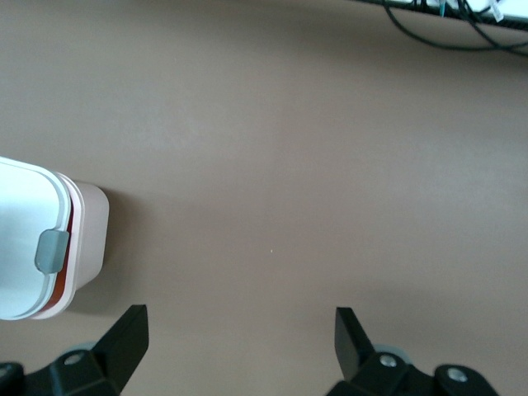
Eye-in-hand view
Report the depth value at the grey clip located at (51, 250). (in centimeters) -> 47.6 centimeters
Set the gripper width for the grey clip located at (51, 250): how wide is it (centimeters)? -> 4.4 centimeters
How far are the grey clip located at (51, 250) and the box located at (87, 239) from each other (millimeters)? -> 56 millimeters
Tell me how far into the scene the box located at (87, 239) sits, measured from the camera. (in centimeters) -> 52.4 centimeters
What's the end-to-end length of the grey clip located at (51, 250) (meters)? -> 0.071 meters
